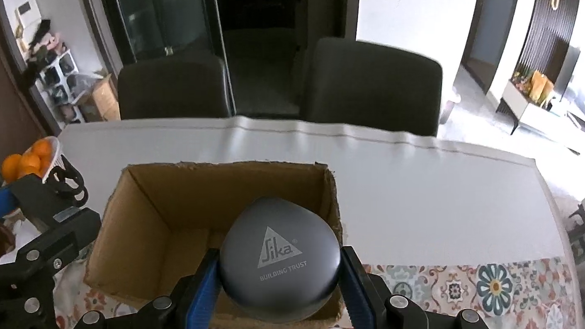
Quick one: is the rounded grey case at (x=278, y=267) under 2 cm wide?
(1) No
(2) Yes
(1)
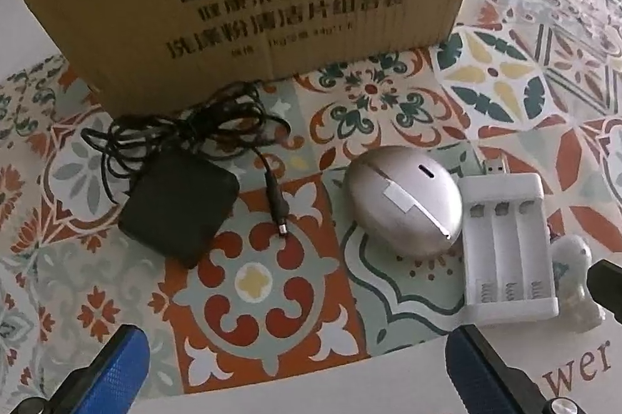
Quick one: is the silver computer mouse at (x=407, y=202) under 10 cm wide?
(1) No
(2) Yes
(2)
